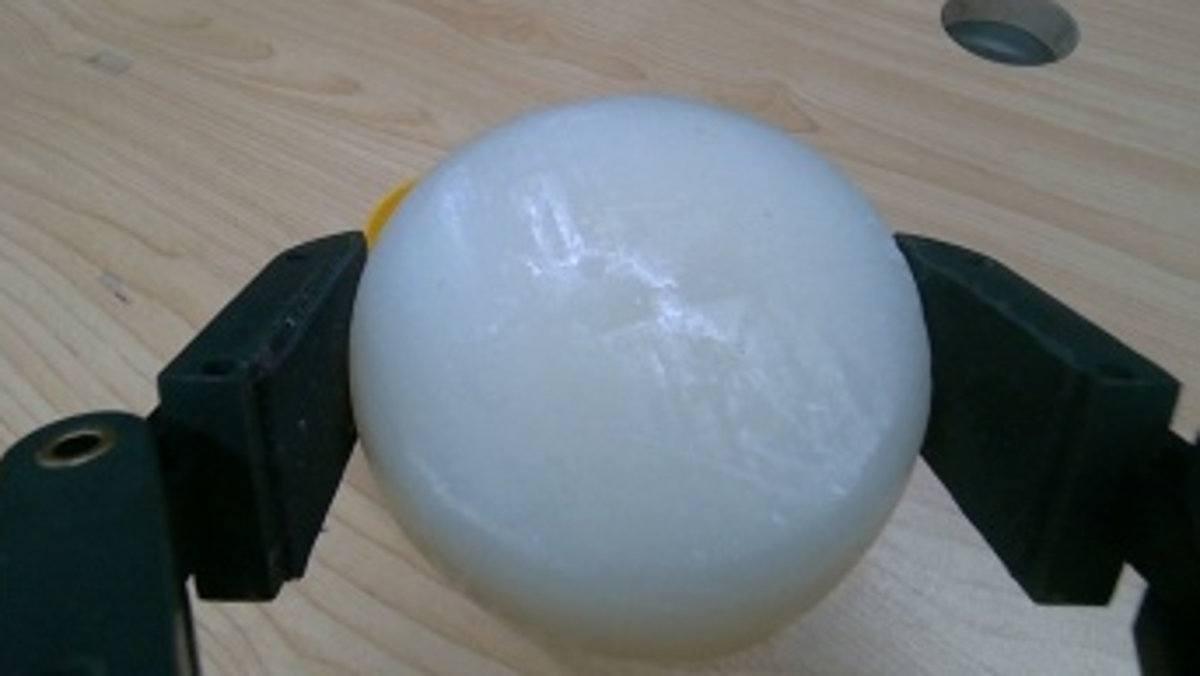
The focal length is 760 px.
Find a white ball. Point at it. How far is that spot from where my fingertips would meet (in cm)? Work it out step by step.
Where the fingertips would meet: at (622, 299), depth ≈ 11.2 cm
White ball: at (641, 345), depth ≈ 7.4 cm
Ahead = object depth − fingertip depth = 7.4 − 11.2 = -3.8 cm
Right of the fingertips ≈ -0.1 cm
Down from the fingertips ≈ 0.2 cm
Distance = √(ahead² + right² + down²) = √((-3.8)² + (-0.1)² + 0.2²) = 3.8 cm
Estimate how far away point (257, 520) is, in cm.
6.8
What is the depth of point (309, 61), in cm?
31.5
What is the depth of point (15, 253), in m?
0.266
